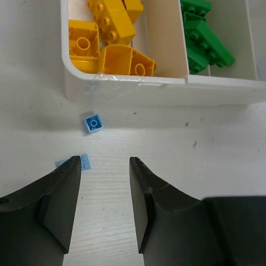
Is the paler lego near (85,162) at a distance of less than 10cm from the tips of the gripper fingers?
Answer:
yep
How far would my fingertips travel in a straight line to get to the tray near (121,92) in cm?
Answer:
5.6cm
